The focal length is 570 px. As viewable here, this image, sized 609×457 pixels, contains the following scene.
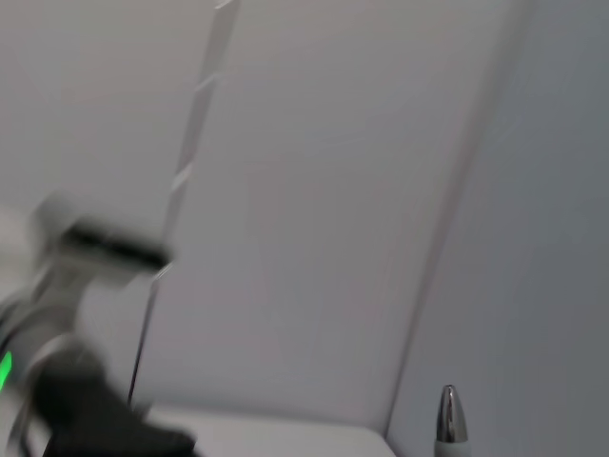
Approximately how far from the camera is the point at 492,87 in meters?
0.758

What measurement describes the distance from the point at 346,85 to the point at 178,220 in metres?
0.275

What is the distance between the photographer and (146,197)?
714 millimetres

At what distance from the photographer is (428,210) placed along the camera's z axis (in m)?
0.792

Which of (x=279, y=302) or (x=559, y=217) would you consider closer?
(x=559, y=217)

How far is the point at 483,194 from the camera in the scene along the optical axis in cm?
71.9

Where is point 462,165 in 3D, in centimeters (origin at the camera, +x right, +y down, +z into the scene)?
(20.4, -8.7, 77.5)

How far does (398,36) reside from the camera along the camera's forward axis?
2.406 feet

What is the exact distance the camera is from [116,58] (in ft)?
2.183

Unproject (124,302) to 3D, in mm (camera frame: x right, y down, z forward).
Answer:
(-241, 94, 747)

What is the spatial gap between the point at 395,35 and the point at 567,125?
0.801 ft

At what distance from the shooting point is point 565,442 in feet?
1.726

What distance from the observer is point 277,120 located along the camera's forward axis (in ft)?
2.373

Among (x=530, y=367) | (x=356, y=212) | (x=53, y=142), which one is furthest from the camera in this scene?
(x=356, y=212)

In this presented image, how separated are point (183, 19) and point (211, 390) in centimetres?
48.4

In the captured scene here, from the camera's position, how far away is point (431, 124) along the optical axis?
0.767m

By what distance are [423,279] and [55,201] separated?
48.8 centimetres

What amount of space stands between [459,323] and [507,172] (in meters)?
0.192

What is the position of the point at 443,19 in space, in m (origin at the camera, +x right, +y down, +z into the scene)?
(0.169, -0.268, 0.740)

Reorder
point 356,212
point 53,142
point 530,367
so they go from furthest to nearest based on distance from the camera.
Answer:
point 356,212 → point 53,142 → point 530,367

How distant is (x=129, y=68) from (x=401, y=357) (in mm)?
530

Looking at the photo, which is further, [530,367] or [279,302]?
[279,302]
